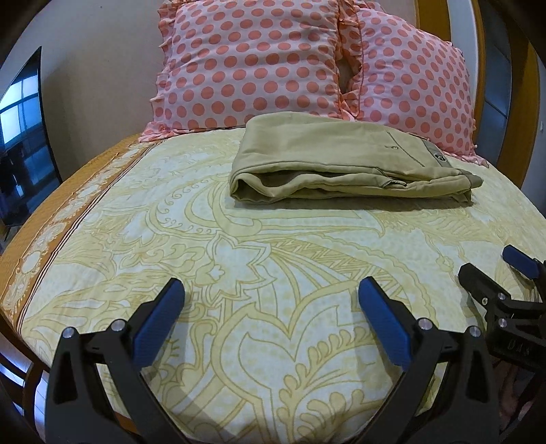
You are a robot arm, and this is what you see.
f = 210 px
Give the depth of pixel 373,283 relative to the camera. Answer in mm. About 99 mm.
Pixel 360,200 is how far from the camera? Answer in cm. About 19.0 cm.
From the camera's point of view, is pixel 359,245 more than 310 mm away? No.
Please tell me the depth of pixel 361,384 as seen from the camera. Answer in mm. About 72 mm.
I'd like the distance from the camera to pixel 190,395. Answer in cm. About 6.9 cm.
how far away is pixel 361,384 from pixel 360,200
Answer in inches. About 6.3 in.
